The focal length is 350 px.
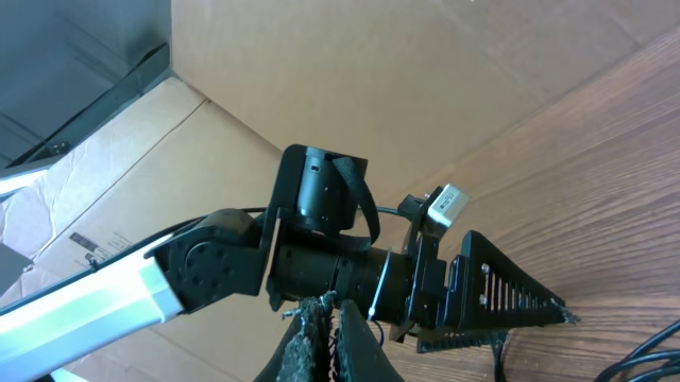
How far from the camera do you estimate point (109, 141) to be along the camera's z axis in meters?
0.95

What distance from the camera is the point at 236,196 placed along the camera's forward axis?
104.7cm

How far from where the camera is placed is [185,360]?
2.738 feet

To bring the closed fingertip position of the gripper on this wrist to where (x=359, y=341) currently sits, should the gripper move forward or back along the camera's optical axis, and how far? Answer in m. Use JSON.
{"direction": "back", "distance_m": 0.027}

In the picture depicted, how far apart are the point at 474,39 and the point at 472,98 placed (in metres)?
0.12

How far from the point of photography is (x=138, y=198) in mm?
927

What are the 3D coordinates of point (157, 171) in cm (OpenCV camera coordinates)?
(-51.0, -5.0, 97.6)

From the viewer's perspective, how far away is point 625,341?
0.28m

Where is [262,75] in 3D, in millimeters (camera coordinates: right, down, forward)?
(-189, -288, 875)

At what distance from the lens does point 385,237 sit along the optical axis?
885 millimetres

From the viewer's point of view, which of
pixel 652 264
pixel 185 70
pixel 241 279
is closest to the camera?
pixel 241 279

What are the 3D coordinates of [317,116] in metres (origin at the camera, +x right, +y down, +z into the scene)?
(-0.052, -0.189, 0.897)

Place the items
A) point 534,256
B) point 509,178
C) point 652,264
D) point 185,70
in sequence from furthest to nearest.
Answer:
1. point 185,70
2. point 509,178
3. point 534,256
4. point 652,264

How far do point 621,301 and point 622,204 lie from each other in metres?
0.11

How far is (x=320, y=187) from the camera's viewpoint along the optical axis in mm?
257

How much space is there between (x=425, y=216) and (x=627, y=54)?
1.465ft

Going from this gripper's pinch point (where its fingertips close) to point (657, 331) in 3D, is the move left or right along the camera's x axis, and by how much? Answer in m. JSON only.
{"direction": "right", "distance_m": 0.253}

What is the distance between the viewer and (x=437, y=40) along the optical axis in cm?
59.8

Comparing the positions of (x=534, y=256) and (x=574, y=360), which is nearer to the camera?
(x=574, y=360)

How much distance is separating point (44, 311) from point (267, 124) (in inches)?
32.62

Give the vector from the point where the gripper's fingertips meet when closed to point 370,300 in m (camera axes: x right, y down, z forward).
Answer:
(0.025, 0.049, 0.164)

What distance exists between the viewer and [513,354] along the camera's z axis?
365 mm

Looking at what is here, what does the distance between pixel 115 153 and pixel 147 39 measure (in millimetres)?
3067

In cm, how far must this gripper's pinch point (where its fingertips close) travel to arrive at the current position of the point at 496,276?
17.7

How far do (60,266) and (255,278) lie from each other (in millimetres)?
809

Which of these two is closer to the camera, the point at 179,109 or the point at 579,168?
the point at 579,168
